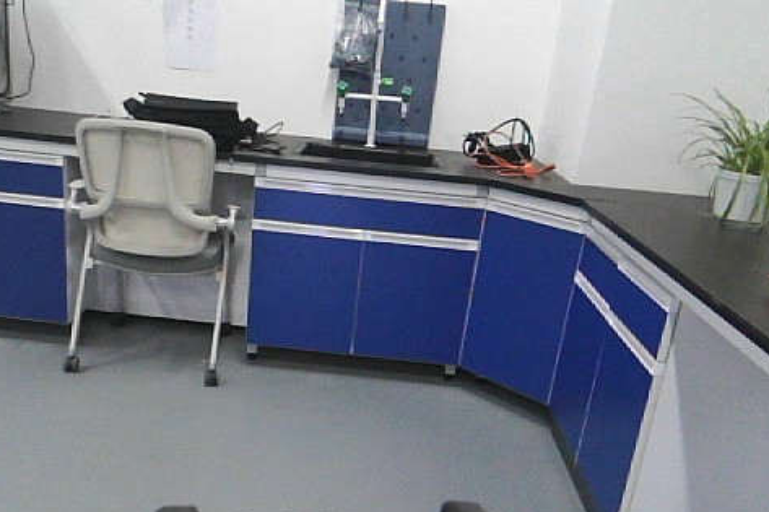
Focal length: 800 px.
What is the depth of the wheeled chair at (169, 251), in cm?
272.9
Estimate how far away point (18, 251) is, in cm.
292.2
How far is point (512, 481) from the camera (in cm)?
231.8
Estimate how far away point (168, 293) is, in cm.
328.1
